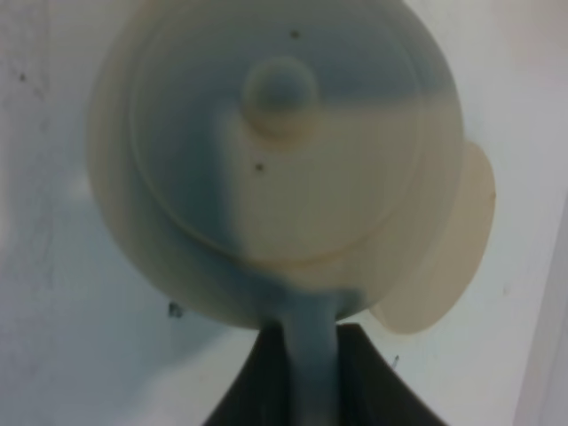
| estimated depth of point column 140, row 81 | 16 cm. |
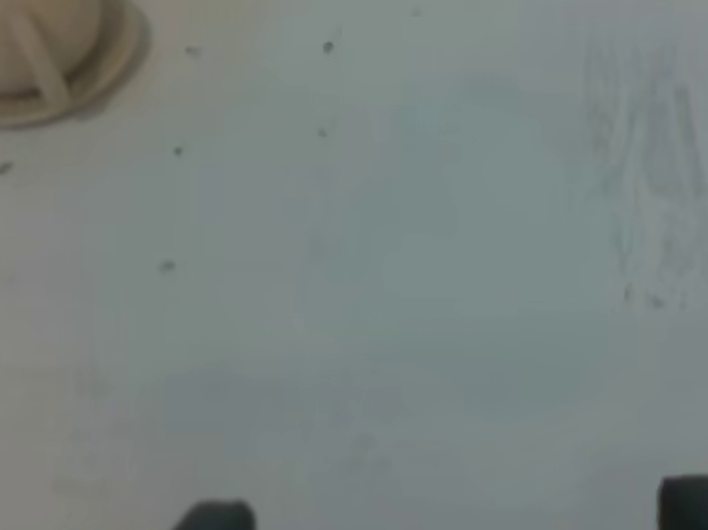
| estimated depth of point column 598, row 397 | 40 cm. |
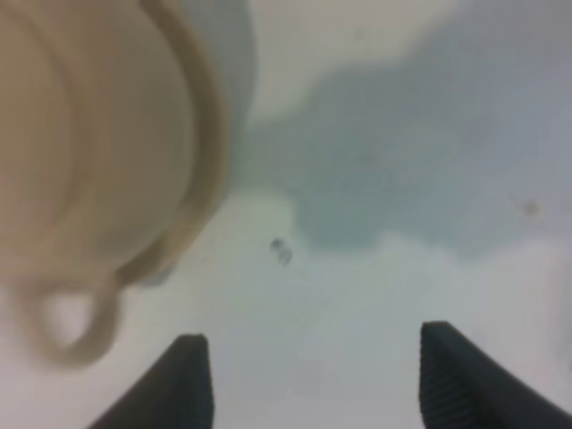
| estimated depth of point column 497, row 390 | 9 cm. |
